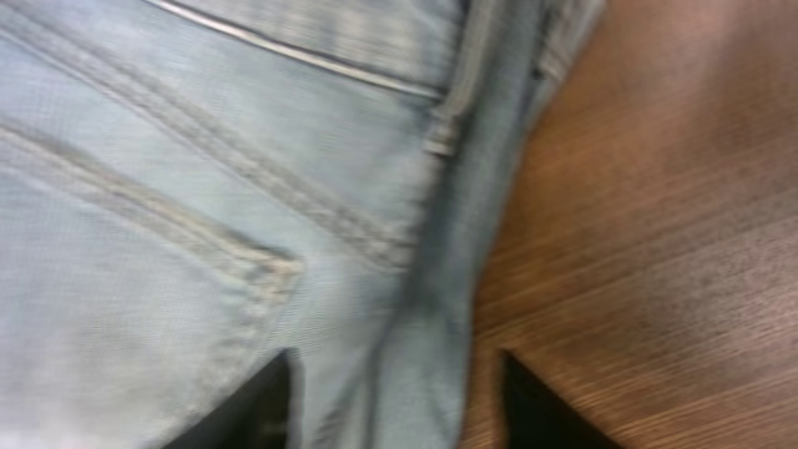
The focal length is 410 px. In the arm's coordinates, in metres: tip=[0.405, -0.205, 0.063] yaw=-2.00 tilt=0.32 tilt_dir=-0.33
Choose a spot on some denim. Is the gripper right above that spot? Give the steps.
Denim: at (258, 147)
Going straight down, the gripper lands at: (403, 278)
Offset right in the picture ≈ -0.062 m
Offset up in the picture ≈ 0.055 m
Picture right, in the arm's axes = (cos(yaw), sin(yaw)) = (cos(-2.00), sin(-2.00)) = (-0.416, -0.909)
Picture up, in the arm's axes = (-sin(yaw), cos(yaw)) = (0.909, -0.416)
Move = offset right * picture right + offset up * picture up = -0.062 * (-0.416, -0.909) + 0.055 * (0.909, -0.416) = (0.076, 0.033) m
Target = tip + move = (0.405, -0.205) + (0.076, 0.033) = (0.481, -0.172) m
Distance to move = sqrt(0.076^2 + 0.033^2) = 0.083 m
Lined up (within 0.02 m)? 0.083 >= 0.02, so no
